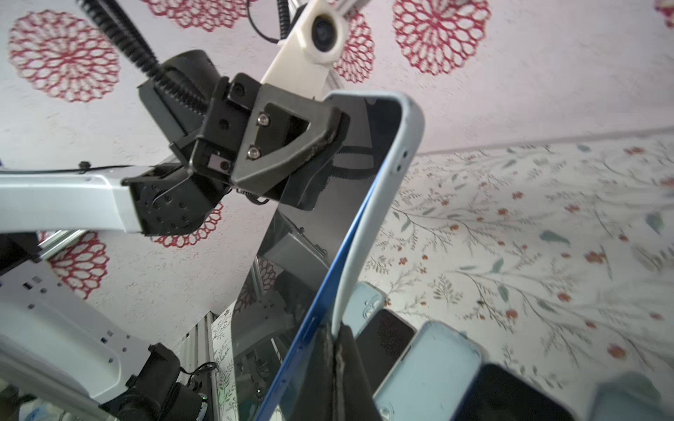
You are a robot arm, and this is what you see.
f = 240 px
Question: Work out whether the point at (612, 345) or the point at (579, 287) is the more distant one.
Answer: the point at (579, 287)

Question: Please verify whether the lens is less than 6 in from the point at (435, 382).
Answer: nope

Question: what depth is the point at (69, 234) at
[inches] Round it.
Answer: 21 in

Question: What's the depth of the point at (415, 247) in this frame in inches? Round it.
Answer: 17 in

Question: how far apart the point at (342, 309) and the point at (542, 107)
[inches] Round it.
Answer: 23 in

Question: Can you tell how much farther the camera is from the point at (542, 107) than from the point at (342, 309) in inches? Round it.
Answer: 15 in

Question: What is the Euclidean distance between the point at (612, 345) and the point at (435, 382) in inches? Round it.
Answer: 6 in

